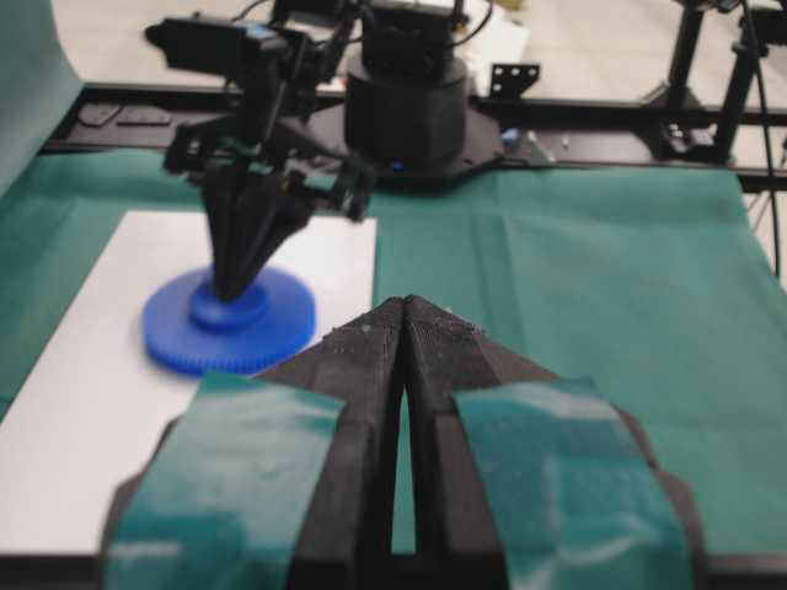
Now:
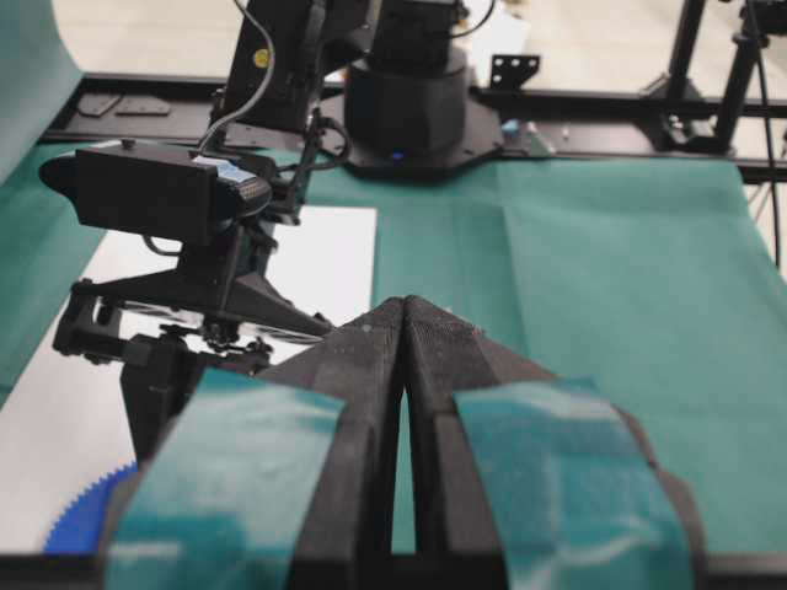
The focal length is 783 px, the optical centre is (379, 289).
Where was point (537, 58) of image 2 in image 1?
[537, 67]
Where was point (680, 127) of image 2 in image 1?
[680, 136]
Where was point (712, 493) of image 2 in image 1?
[713, 504]
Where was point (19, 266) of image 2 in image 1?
[20, 276]
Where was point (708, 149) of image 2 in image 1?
[708, 158]
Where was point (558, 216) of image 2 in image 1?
[558, 226]
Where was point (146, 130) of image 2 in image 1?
[147, 140]
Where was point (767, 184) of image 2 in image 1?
[767, 193]
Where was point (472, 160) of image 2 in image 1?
[472, 170]
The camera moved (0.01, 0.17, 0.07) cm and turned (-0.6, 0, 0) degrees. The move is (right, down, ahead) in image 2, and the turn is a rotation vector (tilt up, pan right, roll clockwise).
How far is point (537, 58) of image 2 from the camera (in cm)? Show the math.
Same point in image 1: (537, 67)
Lens distortion: small
Corrected for the turn = (537, 67) rotated by (0.6, 0, 0) degrees = (537, 58)
Shift in x = 537 - 537 = 0 px, too small to triangulate
Depth by eye ≈ 89.0 cm
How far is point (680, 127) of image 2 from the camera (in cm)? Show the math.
Same point in image 1: (680, 136)
Lens distortion: small
Corrected for the turn = (680, 136) rotated by (0.6, 0, 0) degrees = (681, 127)
Shift in x = 681 - 680 = 1 px, too small to triangulate
Depth by eye ≈ 85.3 cm
